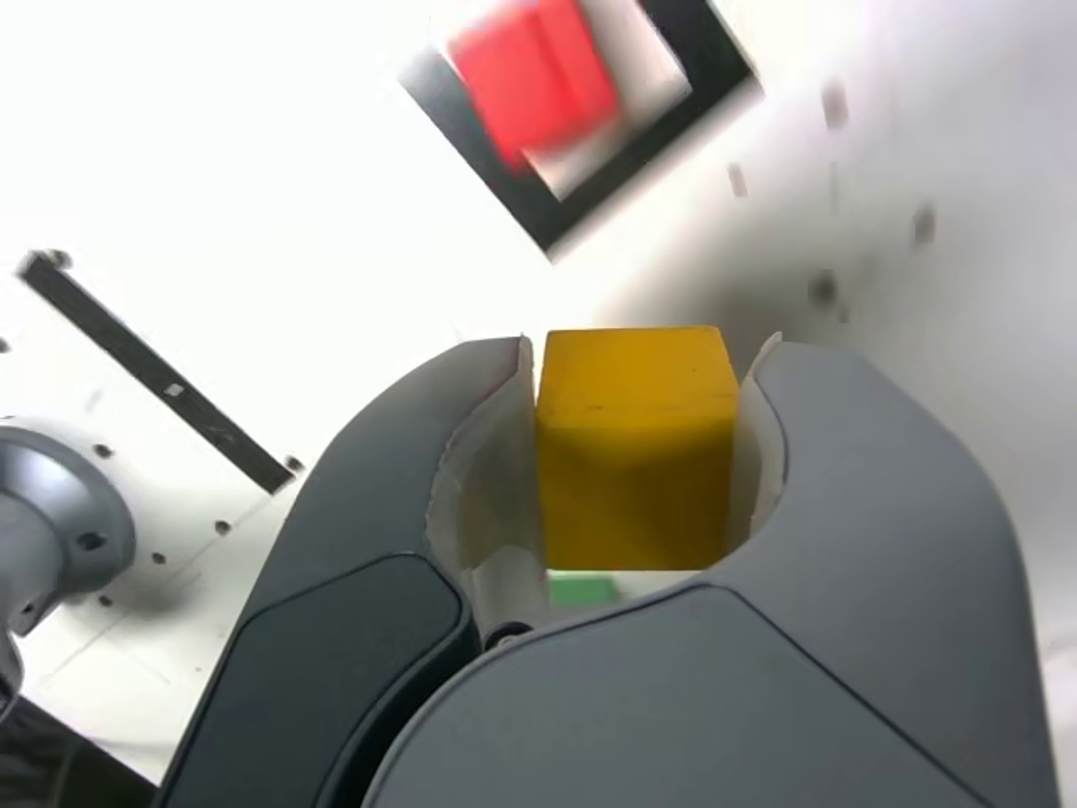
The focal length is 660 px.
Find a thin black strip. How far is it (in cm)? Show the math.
Location: (42, 273)
Opposite edges: (31, 256), (275, 490)
Span in pixels = sqrt((275 - 31)^2 + (490 - 256)^2) = 338 px
Real span ≈ 14.9 cm
Distance = focal length * real span / span in pixels = 660 * 14.9 / 338 = 29.1 cm
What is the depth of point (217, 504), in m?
0.341
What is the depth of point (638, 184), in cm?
24.5
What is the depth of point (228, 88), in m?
0.246
